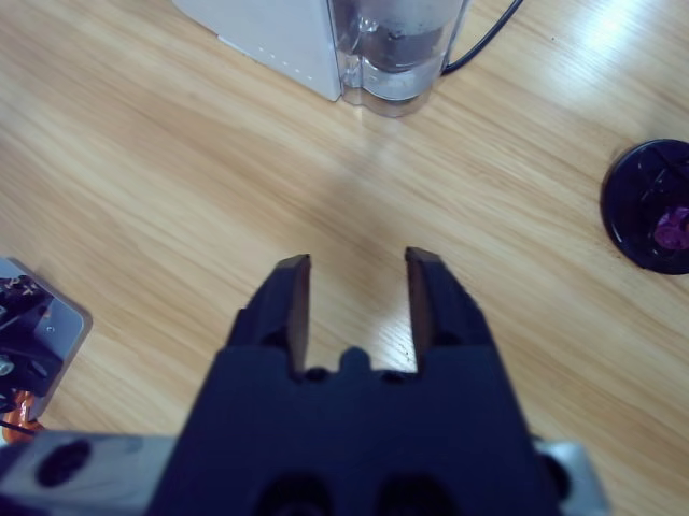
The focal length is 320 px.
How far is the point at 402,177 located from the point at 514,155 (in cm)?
9.5

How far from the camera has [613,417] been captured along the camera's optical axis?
0.251m

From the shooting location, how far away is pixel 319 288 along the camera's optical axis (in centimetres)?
26.9

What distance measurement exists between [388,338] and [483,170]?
0.162 metres

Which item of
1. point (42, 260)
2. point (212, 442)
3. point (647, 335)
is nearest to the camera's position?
point (212, 442)

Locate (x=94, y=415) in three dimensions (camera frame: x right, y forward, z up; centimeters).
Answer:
(-22.5, 27.3, -12.4)

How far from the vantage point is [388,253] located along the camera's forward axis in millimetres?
268

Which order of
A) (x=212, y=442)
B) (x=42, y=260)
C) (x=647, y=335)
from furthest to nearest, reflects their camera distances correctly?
(x=42, y=260)
(x=647, y=335)
(x=212, y=442)

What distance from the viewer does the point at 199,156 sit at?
281 millimetres

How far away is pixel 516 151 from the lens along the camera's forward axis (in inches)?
10.51

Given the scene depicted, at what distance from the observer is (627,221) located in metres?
0.251

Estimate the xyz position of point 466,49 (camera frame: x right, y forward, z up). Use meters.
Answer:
(0.097, 0.273, 0.192)

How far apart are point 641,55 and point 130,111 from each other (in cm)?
45.4

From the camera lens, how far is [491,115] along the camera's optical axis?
270 mm

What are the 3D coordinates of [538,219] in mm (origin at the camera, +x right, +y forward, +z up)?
(153, 263, 44)

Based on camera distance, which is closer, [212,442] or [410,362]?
[212,442]

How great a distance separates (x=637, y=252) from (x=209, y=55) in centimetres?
40.0

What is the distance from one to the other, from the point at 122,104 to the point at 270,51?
0.494 ft

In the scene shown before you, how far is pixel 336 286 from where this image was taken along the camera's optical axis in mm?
268

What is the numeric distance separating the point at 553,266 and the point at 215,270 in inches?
11.10

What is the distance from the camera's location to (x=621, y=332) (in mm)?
255

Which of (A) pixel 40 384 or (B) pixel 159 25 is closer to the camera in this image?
(A) pixel 40 384

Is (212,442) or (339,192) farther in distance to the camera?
(339,192)
